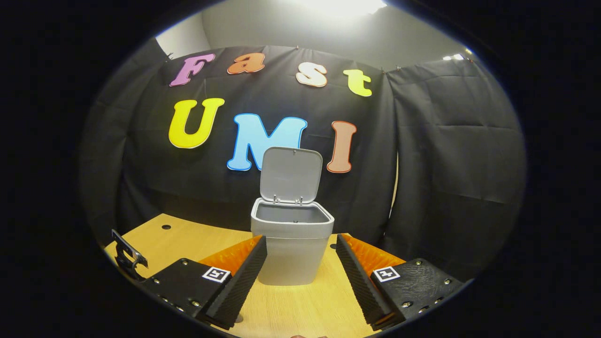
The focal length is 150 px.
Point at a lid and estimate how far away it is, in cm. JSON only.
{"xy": [291, 170], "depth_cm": 46.8}
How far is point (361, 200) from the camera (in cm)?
82.0
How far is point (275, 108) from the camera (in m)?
0.640
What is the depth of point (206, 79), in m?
0.526
